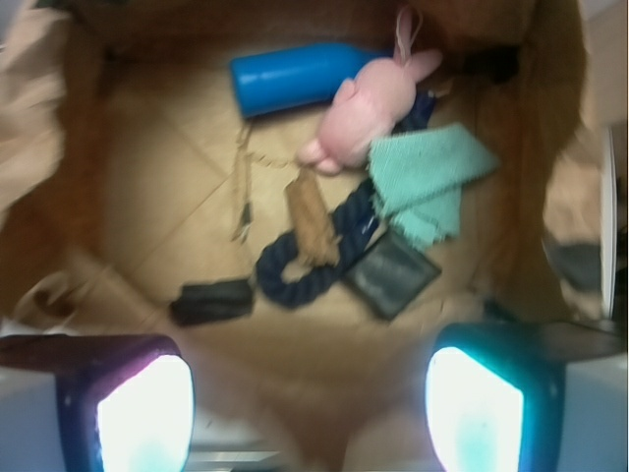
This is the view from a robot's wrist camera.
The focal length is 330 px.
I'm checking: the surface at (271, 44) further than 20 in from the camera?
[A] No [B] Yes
A
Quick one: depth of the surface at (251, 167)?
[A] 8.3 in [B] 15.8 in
A
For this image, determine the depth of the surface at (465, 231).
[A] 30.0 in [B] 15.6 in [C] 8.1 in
C
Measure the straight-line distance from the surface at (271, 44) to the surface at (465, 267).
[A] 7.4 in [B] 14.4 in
A
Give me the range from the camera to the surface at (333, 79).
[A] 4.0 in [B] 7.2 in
B
